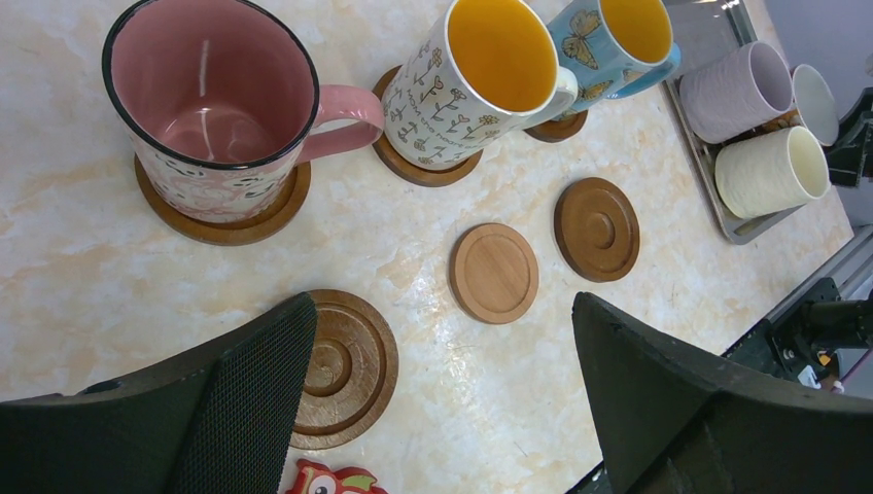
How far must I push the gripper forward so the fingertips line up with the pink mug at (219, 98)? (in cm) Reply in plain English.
Ignoring sideways offset, the pink mug at (219, 98) is ahead of the fingertips along the gripper's axis by 17.7 cm.
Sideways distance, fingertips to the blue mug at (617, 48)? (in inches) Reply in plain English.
The side-to-side move that centers the gripper on the blue mug at (617, 48) is 5.2 in right.
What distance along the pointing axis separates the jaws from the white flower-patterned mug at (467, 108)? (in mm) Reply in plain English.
The fingertips would draw level with the white flower-patterned mug at (467, 108) after a forward move of 161 mm.
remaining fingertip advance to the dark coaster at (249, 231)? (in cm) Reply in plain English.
Depth-wise, along the approach, the dark coaster at (249, 231) lies in front of the fingers by 12.1 cm.
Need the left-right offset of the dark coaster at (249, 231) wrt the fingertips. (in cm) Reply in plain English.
In the left-right direction, the dark coaster at (249, 231) is displaced from the claw by 13.2 cm left.
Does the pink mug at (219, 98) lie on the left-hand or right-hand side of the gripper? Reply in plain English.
The lateral correction needed for the pink mug at (219, 98) is to the left.
